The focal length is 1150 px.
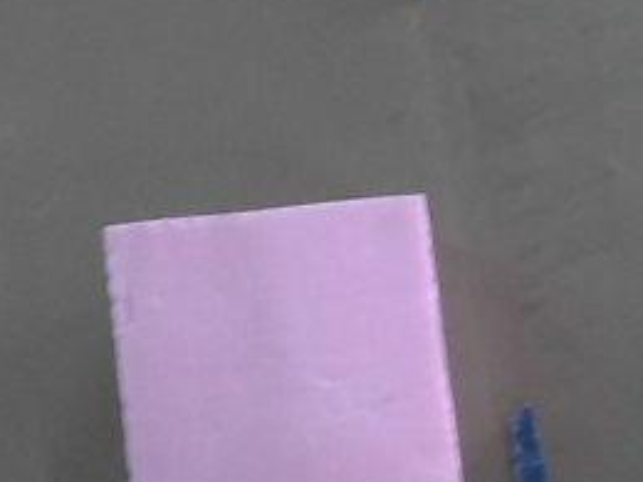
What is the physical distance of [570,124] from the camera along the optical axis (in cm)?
27.9

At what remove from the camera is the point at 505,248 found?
0.906 feet

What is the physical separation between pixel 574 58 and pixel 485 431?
0.306 feet

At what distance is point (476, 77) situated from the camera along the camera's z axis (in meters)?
0.28

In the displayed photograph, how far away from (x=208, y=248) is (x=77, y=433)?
83mm

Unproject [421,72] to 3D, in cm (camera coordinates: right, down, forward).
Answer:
(2.5, -4.1, 28.3)

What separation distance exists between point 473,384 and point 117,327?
93 mm

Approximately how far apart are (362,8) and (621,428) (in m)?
0.12

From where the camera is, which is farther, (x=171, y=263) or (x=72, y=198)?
(x=72, y=198)

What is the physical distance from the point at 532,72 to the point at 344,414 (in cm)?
10.9

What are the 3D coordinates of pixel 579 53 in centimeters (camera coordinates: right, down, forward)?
(6.3, -4.6, 28.1)

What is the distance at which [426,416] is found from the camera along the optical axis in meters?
0.21

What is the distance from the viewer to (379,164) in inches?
11.08

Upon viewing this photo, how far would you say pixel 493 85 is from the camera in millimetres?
281

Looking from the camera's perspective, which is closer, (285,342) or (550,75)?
(285,342)

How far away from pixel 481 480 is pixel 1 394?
119 mm

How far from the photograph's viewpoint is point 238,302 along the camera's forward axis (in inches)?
8.66

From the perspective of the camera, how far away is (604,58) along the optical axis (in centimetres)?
28.0

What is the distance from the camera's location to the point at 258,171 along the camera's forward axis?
0.931 ft

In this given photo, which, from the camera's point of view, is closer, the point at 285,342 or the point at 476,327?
the point at 285,342

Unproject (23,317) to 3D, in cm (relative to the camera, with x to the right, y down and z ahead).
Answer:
(-7.3, 1.9, 28.4)
